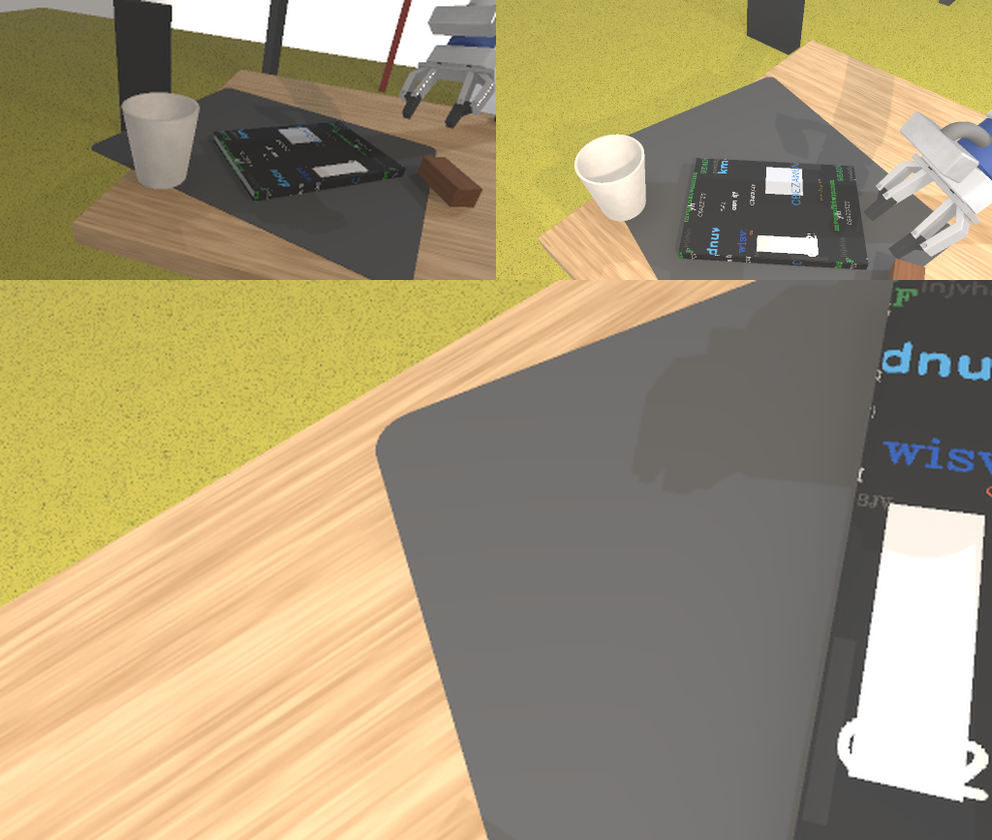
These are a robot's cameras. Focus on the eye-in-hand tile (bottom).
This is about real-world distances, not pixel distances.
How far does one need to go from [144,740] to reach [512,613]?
0.331 ft

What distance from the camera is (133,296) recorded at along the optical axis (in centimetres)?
187.0

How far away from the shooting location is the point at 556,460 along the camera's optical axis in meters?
0.253

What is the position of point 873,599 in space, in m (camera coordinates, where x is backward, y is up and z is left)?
(-0.187, -0.009, -0.086)

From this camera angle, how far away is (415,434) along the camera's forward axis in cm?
27.4

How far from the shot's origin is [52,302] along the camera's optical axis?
193.2 centimetres

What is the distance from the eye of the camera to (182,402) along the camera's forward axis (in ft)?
5.307

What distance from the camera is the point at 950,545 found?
19.0 centimetres

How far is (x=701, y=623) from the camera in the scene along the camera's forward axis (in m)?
0.209

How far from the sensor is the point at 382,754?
213 mm

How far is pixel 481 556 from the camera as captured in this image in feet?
0.785

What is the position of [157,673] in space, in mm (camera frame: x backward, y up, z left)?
(-245, -31, 92)

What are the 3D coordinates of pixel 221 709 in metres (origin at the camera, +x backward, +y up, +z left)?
(-0.233, -0.039, 0.071)
